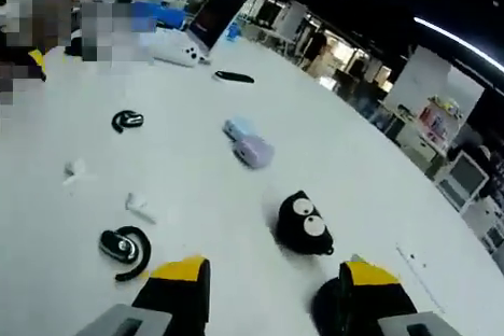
Question: Range to the lilac case at pixel (251, 149)?
Answer: 29.8 cm

Question: how wide is the lilac case at pixel (251, 149), more than 2.7 cm?
Answer: Yes

